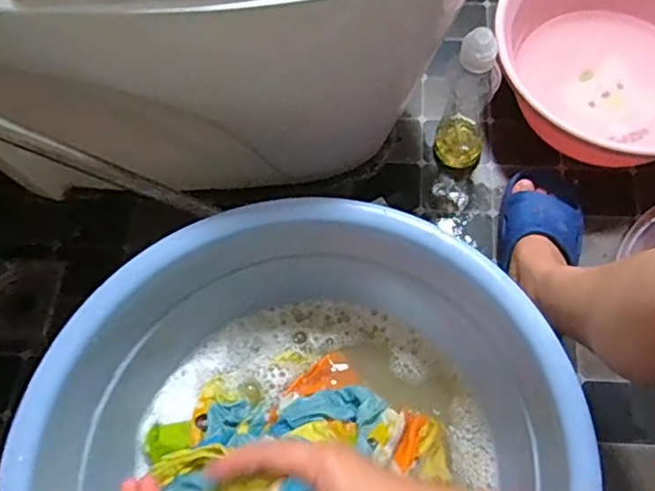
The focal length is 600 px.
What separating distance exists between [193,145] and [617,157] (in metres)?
0.520

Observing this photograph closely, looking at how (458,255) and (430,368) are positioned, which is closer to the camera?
(458,255)

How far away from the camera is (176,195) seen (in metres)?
0.624

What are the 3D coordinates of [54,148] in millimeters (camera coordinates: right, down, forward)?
(-232, -83, 540)

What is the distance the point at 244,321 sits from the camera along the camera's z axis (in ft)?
2.384

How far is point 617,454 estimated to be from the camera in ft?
2.227

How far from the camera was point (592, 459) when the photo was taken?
497mm

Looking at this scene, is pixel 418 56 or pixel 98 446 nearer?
pixel 98 446

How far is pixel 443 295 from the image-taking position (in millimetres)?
628

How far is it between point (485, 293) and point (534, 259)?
143 millimetres

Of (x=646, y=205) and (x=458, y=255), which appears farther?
(x=646, y=205)

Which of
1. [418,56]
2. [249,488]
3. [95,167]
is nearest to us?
[249,488]

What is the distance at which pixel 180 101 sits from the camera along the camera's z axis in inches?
26.10

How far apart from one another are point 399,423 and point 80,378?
0.308 m

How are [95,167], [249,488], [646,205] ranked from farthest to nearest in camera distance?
[646,205] → [95,167] → [249,488]

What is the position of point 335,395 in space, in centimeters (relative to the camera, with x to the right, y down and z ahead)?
(1.1, 16.7, 66.7)

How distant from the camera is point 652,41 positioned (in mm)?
869

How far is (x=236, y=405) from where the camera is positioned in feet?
2.225

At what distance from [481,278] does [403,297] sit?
0.432 feet

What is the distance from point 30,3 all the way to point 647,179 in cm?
76.1

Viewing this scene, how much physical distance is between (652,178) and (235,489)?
2.331ft

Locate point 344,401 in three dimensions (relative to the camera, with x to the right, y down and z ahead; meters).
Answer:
(0.020, 0.171, 0.658)

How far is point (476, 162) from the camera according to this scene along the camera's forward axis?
843mm
